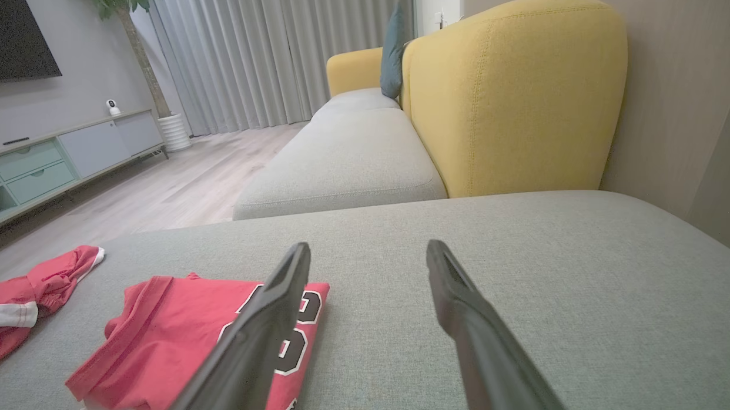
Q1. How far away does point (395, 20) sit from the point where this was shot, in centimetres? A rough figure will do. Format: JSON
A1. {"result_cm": 175}

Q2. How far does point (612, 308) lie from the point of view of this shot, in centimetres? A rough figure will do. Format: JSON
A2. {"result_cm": 26}

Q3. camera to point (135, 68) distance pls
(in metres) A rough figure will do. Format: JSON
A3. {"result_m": 3.07}

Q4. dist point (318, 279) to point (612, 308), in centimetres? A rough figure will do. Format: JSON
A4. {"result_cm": 31}

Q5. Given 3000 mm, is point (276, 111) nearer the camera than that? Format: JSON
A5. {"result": false}

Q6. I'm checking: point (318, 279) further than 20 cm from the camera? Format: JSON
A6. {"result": true}

